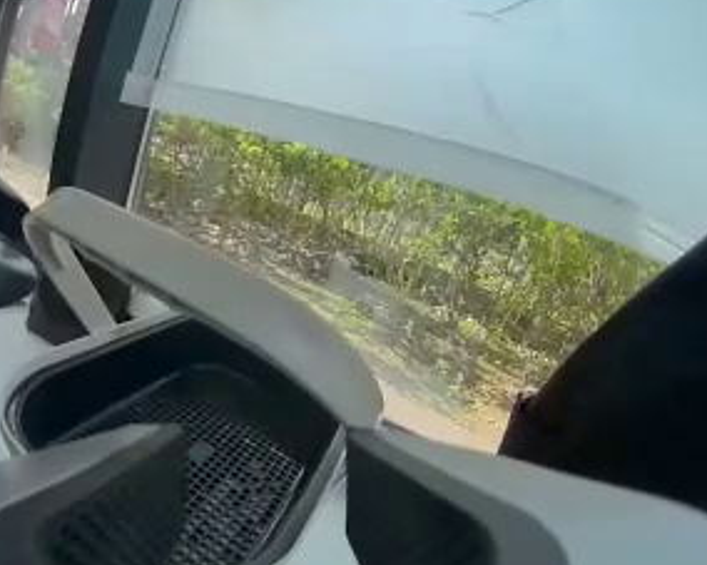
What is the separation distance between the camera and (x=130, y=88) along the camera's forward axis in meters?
0.46

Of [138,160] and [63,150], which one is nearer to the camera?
[63,150]

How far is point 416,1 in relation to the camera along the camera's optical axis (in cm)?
38.7

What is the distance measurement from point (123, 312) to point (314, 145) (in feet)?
1.11

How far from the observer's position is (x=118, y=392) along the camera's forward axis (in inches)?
9.51

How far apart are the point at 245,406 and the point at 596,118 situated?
45.7 cm

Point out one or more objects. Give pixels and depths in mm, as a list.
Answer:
- container [240,481]: 237 mm

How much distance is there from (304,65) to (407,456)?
477mm

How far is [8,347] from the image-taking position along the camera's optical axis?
1.190ft

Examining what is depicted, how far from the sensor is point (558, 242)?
1.406ft

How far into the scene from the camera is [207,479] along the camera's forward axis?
22.6 cm

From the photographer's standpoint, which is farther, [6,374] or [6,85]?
[6,85]

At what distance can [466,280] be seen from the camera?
1.551 ft

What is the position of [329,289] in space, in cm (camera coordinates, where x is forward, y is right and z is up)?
(52.5, -3.2, -1.1)

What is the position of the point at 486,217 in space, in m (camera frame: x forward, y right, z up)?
(0.447, 0.161, 0.075)

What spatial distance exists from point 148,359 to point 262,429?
11.0cm

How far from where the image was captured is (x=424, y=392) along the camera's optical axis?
0.51 metres

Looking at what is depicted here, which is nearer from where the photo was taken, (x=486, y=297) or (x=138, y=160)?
(x=486, y=297)
